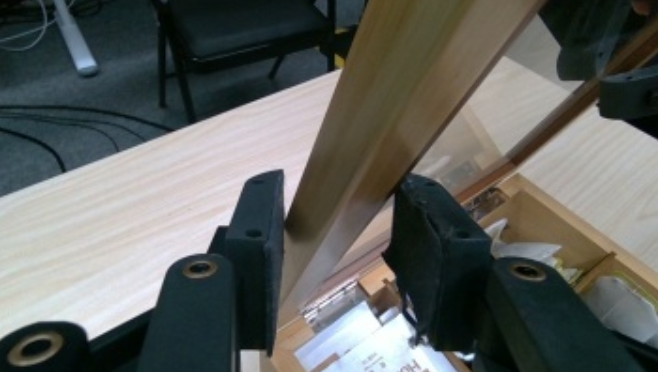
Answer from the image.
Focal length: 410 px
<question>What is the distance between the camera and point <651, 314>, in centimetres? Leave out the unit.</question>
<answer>24.7</answer>
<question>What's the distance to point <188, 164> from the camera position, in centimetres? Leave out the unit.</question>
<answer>38.5</answer>
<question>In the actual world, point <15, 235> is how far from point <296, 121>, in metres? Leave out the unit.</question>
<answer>0.276</answer>
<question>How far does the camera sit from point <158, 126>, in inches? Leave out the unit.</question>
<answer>51.9</answer>
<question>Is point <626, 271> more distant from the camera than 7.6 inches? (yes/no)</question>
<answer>yes</answer>
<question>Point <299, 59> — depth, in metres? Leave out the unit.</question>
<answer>1.672</answer>
